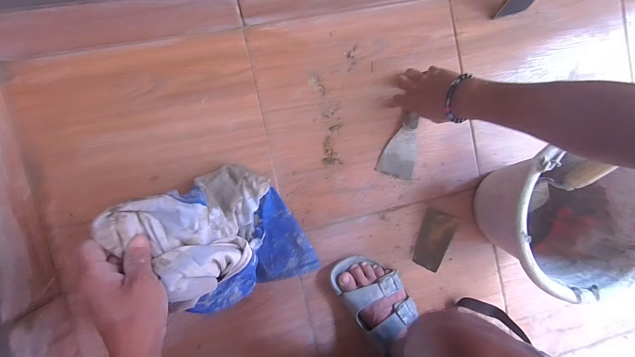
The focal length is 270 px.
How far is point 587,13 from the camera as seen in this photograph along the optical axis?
1.800 ft

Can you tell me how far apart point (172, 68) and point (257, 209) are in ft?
0.906

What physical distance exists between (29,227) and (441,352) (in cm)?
56.7

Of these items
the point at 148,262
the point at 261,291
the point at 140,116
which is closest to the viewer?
the point at 148,262

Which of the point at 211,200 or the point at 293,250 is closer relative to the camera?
the point at 211,200

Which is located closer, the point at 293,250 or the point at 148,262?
the point at 148,262

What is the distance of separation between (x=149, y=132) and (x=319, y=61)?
0.316 m

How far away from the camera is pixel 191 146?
0.468 m

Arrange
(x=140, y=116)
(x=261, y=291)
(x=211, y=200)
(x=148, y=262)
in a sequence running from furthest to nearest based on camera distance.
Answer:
(x=261, y=291) > (x=140, y=116) > (x=211, y=200) > (x=148, y=262)

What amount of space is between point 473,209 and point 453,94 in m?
0.263

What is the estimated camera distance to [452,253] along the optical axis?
0.539m

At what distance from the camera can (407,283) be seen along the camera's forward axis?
528mm

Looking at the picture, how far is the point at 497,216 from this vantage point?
449mm

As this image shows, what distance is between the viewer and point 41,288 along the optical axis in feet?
1.331

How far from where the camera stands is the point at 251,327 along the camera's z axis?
50.1cm

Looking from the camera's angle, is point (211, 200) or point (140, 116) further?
point (140, 116)

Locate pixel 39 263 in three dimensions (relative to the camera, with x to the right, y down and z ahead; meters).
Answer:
(-0.421, 0.128, 0.411)

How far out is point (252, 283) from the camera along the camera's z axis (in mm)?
386

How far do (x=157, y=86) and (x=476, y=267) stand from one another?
0.682 meters

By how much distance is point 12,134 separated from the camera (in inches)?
16.53

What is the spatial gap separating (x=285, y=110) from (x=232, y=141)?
0.361 feet

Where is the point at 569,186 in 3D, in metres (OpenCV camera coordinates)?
(0.399, 0.013, 0.430)

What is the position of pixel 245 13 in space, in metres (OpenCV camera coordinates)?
(-0.116, -0.267, 0.439)
